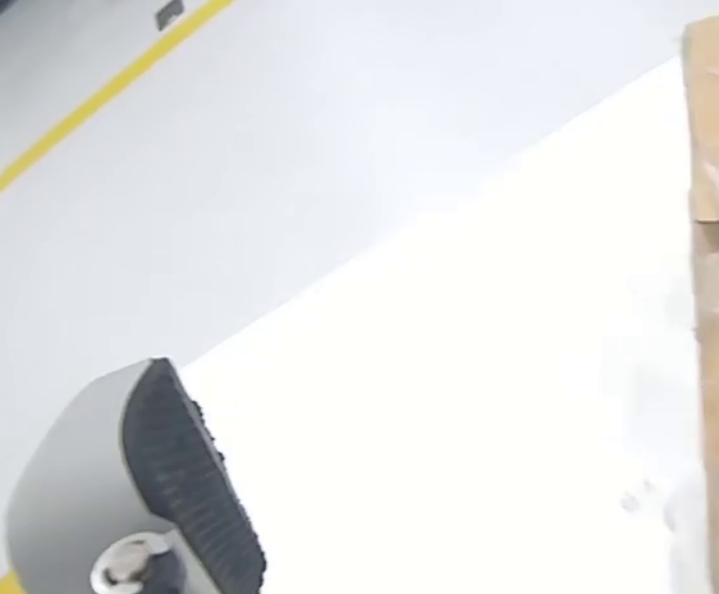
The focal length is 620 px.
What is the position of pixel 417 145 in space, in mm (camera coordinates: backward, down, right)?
(-1448, -342, 134)

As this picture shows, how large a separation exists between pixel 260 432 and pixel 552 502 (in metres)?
0.258

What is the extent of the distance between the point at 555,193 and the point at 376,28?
138.0cm

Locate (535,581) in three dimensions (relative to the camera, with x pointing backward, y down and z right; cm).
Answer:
(-35.2, 17.7, 10.7)

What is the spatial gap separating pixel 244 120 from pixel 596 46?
960mm

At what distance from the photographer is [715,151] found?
219mm

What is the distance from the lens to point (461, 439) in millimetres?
422

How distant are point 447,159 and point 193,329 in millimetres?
728

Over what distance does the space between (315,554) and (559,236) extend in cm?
29.8

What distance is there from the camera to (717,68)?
0.242 metres

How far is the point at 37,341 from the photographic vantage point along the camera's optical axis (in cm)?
191.2

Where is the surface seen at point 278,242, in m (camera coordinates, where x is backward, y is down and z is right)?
(-1.556, -0.125, -0.186)

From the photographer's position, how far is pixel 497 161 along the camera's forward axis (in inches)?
51.34

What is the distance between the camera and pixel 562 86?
1.299 metres

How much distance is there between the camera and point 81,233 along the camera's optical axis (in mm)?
2013

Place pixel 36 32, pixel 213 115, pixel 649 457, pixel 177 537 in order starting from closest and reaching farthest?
pixel 177 537 → pixel 649 457 → pixel 213 115 → pixel 36 32

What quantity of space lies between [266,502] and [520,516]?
21.2 centimetres

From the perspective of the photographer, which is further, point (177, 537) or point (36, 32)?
point (36, 32)

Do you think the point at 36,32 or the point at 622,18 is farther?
the point at 36,32

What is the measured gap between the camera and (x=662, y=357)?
1.201 feet

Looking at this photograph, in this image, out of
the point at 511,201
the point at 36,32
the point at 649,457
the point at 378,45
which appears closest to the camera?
the point at 649,457

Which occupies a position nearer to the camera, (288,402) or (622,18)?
(288,402)

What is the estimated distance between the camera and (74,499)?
3.68 inches
